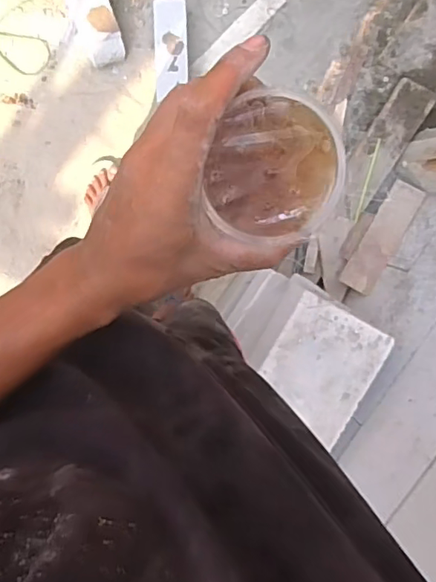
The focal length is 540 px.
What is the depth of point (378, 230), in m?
1.287
